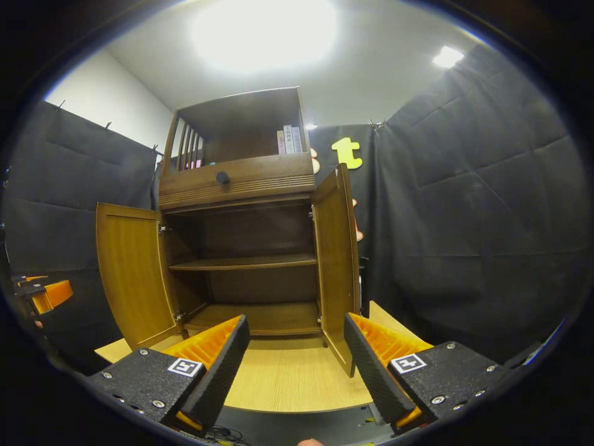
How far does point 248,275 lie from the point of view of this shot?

The camera is 0.939 m from point 248,275.

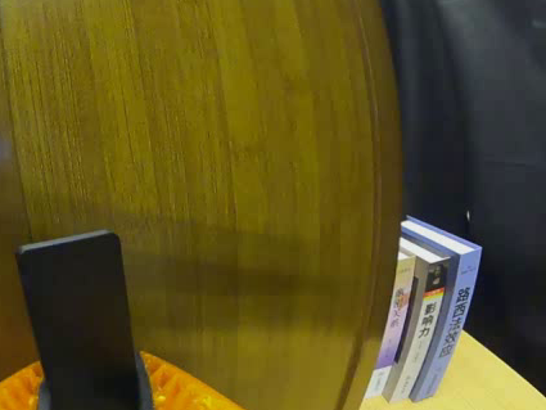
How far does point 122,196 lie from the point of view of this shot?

The camera is 0.157 m from point 122,196.

